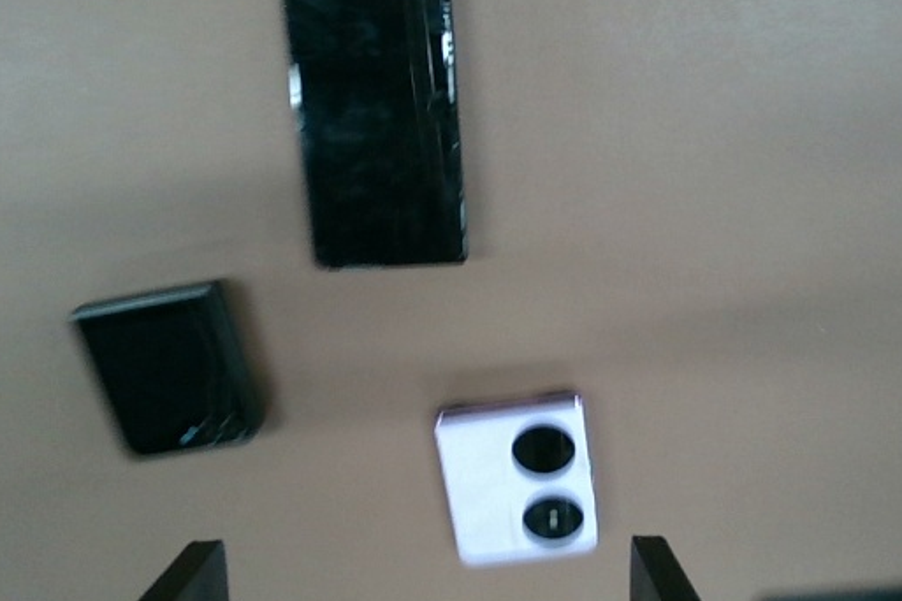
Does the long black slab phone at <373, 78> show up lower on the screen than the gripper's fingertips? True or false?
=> False
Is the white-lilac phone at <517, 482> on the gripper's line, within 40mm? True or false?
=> False
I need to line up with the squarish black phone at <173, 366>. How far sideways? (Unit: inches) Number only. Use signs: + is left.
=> +5.5
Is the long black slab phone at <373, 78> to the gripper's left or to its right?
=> left
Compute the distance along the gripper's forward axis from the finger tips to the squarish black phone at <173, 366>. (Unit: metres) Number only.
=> 0.172
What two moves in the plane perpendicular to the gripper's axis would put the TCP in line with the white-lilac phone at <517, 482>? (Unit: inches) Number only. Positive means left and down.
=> [-1.3, +2.0]
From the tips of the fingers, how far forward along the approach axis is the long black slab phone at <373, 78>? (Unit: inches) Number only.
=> 5.8
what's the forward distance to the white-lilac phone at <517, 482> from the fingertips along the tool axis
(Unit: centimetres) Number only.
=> 18.3
